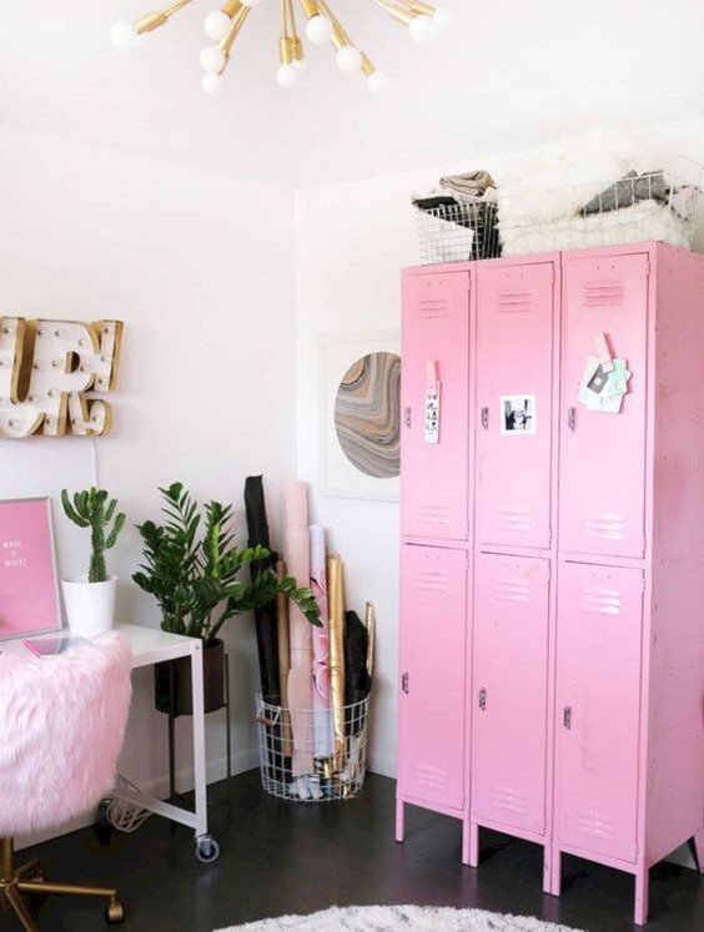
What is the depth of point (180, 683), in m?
3.689
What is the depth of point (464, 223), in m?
3.416
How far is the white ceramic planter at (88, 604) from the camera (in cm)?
336.7
